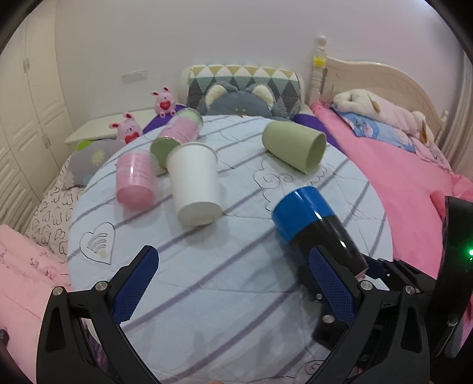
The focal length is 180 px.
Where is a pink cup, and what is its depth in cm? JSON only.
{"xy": [137, 179], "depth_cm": 21.4}
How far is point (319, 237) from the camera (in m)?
0.147
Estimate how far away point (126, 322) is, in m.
0.128
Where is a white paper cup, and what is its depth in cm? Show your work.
Pixel: (191, 164)
Edges: (188, 142), (202, 224)
Apparent size = sqrt((202 - 188)**2 + (224 - 142)**2) = 83 px
Real size ~ 10.7 cm
Depth = focal length * real size / apparent size = 180 * 10.7 / 83 = 23.2 cm
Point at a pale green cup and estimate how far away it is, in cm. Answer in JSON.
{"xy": [298, 144], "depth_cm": 27.0}
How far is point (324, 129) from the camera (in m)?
0.803
